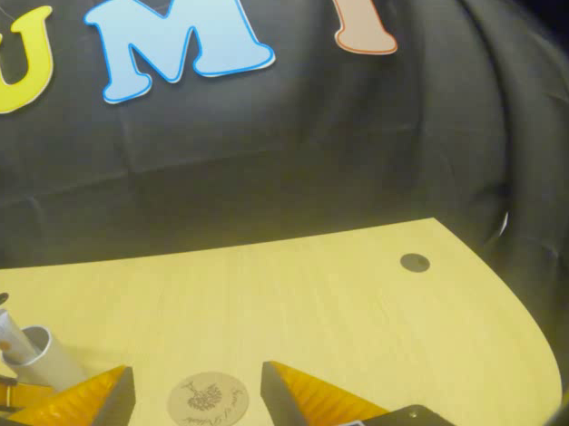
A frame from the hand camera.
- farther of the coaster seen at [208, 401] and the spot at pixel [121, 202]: spot at pixel [121, 202]
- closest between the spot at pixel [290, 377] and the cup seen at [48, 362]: spot at pixel [290, 377]
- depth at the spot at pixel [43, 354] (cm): 18
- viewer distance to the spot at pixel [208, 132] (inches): 21
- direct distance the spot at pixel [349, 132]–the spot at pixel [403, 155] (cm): 14
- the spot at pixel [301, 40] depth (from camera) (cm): 46
